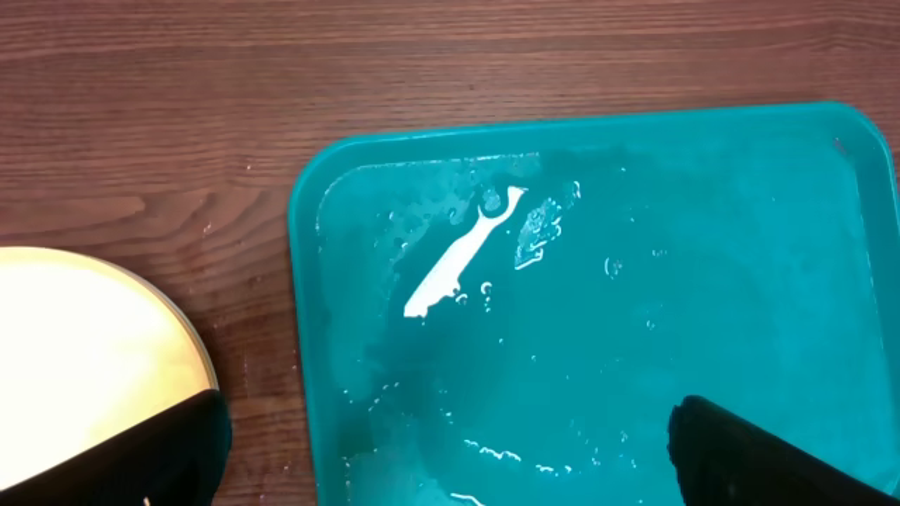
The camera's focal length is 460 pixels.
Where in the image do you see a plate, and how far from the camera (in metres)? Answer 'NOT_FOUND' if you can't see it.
(85, 350), 0.249 meters
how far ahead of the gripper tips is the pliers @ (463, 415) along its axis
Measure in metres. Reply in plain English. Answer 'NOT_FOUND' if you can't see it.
NOT_FOUND
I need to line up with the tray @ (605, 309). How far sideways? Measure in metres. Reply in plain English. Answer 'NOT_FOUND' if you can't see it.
My estimate is 0.100 meters to the right.
